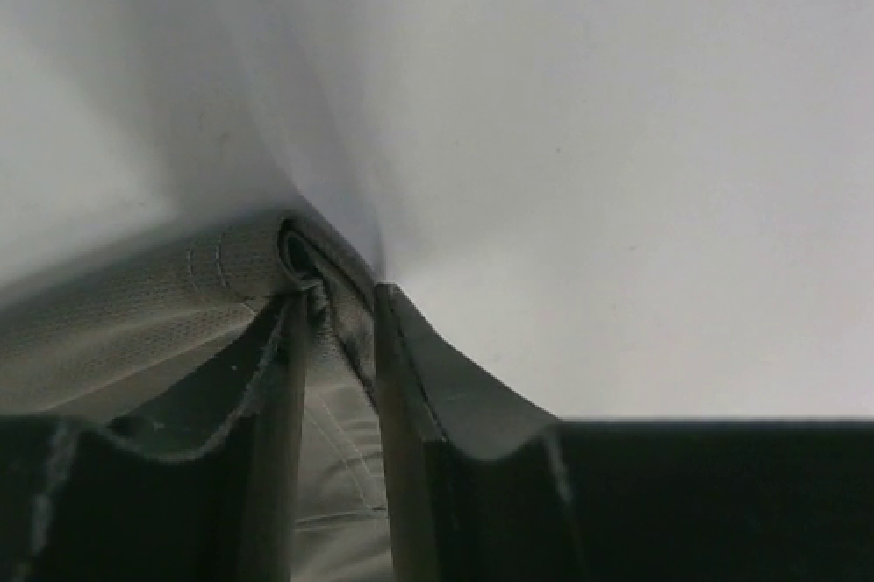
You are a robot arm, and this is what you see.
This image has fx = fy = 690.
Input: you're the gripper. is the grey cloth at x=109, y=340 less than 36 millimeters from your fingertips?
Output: Nope.
